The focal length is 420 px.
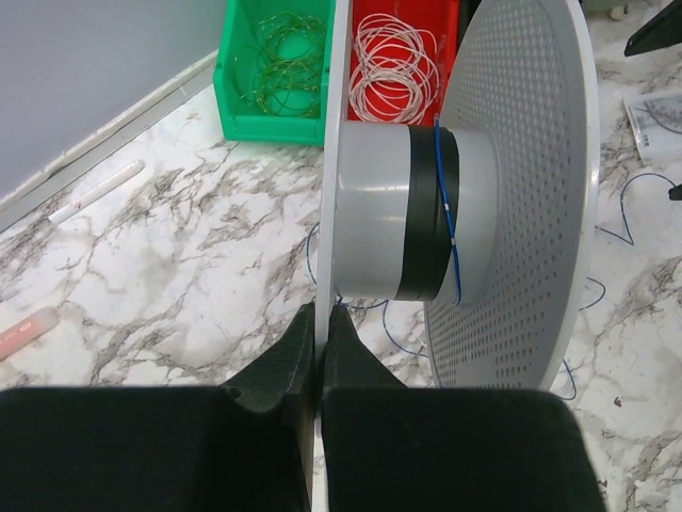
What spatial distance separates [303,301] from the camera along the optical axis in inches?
17.95

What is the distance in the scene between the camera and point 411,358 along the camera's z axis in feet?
1.437

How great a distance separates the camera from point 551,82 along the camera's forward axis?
122 millimetres

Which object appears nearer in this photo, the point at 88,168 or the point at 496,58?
the point at 496,58

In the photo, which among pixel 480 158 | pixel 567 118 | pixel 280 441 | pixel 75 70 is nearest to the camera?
pixel 280 441

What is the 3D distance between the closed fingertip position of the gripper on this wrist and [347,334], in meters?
0.038

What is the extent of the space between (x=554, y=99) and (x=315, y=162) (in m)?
0.384

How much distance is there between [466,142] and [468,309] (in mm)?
68

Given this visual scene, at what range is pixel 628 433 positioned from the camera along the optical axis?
413 millimetres

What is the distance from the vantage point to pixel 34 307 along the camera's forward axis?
472 millimetres

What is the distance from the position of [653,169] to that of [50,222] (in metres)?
0.696

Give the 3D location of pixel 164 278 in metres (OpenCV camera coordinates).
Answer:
(-0.203, 0.020, 0.469)

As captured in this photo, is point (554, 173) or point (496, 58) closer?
point (554, 173)

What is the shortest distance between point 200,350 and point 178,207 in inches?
6.56

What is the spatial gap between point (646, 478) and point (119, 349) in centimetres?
55.8

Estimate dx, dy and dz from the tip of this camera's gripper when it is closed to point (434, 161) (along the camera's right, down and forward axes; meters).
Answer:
(0.041, -0.057, 0.011)

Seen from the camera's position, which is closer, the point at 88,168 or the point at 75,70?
the point at 75,70

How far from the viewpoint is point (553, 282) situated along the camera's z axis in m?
0.115

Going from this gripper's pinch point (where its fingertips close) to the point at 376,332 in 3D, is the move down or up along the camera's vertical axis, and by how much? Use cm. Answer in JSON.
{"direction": "down", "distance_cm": 5.7}

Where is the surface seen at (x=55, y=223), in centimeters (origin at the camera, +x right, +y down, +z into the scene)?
(-34.2, -4.5, 48.9)

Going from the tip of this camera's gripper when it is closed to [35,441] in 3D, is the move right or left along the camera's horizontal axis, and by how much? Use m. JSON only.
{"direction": "left", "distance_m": 0.016}

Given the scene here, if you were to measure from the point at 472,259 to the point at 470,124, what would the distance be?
0.216ft

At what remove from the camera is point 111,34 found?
1.401ft

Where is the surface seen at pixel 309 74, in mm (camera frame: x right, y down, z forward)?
(-42, -223, 496)

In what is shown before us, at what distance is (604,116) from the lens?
0.474 m

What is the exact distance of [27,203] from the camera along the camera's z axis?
0.501 meters

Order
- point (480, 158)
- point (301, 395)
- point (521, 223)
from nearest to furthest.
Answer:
point (301, 395), point (521, 223), point (480, 158)
